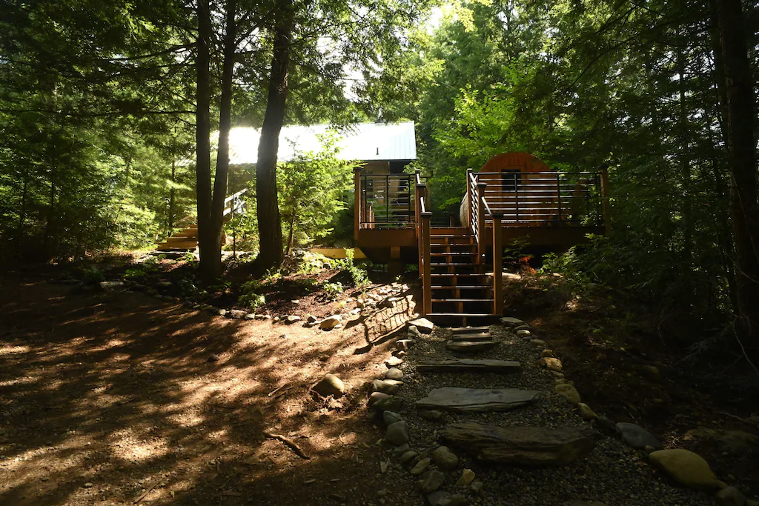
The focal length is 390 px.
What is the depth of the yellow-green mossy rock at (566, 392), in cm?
363.5
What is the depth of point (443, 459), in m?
2.93
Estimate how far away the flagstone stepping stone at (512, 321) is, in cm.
528.9
